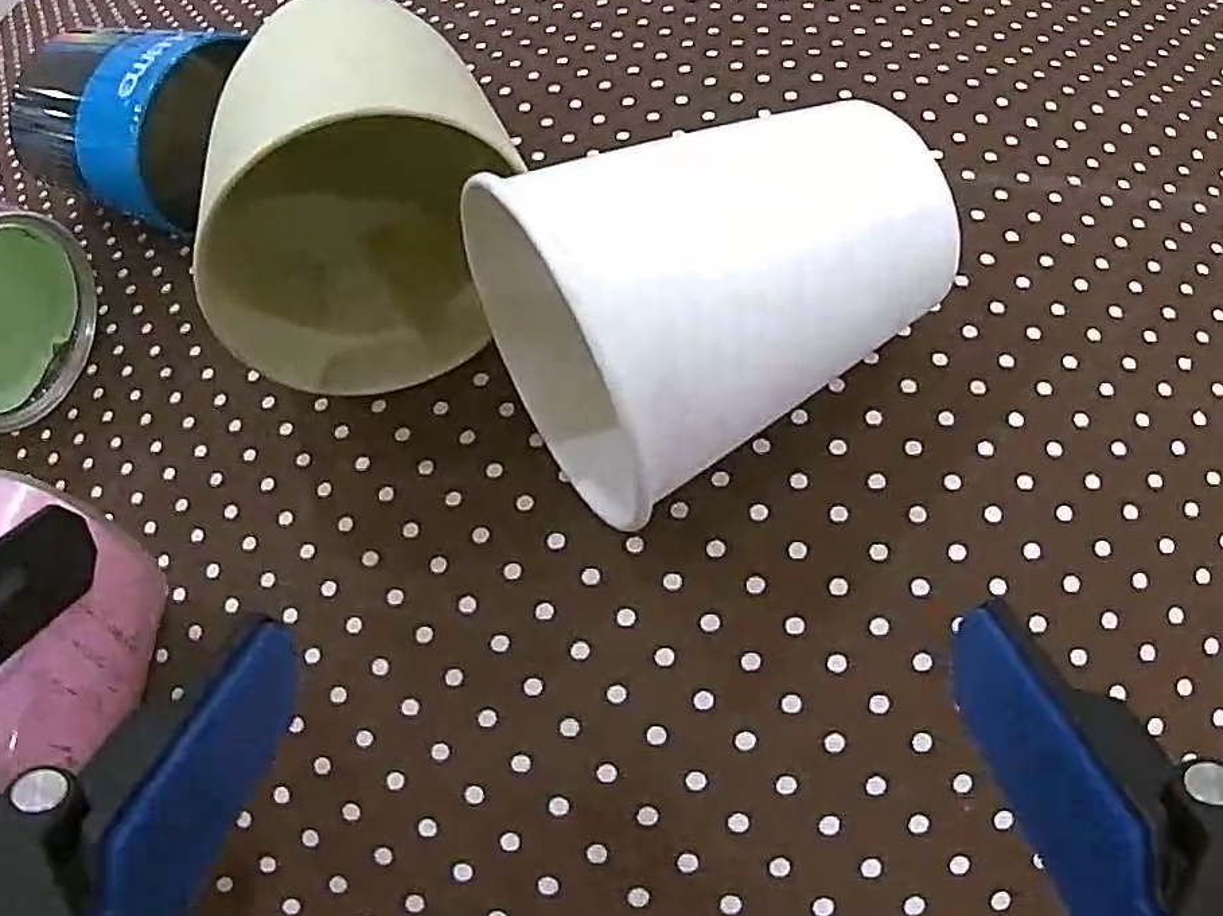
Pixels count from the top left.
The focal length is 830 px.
**Question:** To grasp the white cup at (669, 295), what opening width is needed?
**Answer:** Roughly 5.8 cm.

**Question:** How far is it from the white cup at (669, 295) over to the pink cup at (70, 683)?
**Answer:** The distance is about 13.8 cm.

**Question:** length the white cup at (669, 295) please
**Answer:** I make the white cup at (669, 295) about 10.4 cm.

